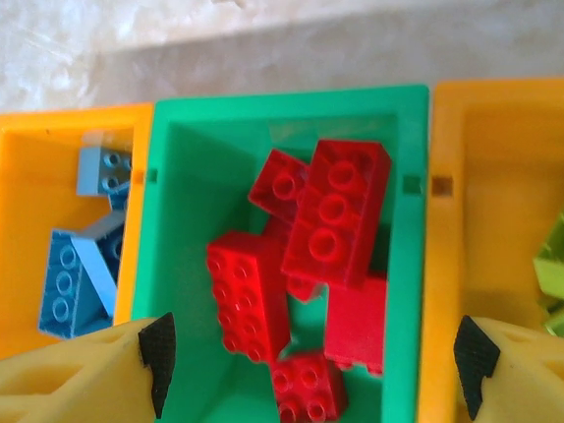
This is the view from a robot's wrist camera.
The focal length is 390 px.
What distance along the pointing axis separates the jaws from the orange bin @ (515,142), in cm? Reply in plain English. For the fingertips to be even with the orange bin @ (515,142), the arm must advance 7.6 cm.
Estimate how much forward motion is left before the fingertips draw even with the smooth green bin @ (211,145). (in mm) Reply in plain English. Moving straight along its axis, the tool tip reaches the level of the smooth green bin @ (211,145) after 119 mm.
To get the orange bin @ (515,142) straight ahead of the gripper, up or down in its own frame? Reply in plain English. To aim directly at the orange bin @ (515,142), the end effector must shift, in its own frame, up.
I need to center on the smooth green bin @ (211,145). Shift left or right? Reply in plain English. To center on the smooth green bin @ (211,145), the arm must translate left.
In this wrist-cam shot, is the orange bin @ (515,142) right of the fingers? yes
